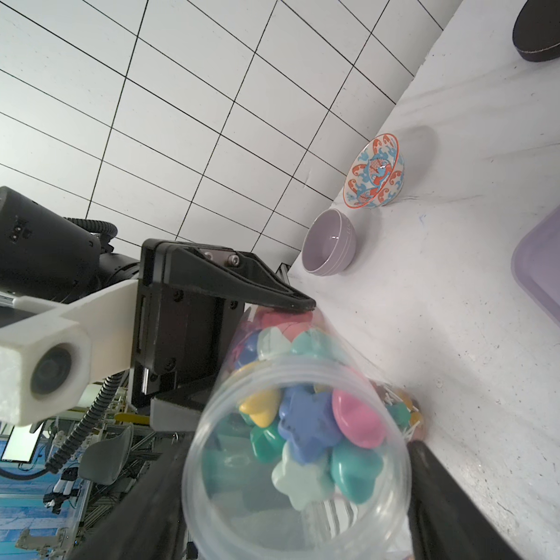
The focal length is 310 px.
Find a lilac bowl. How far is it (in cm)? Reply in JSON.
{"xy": [340, 246], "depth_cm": 51.7}
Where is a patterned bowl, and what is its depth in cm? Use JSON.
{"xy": [377, 193], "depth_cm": 48.1}
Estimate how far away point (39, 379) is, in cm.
12.0
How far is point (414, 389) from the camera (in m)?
0.382
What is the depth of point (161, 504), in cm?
6.8
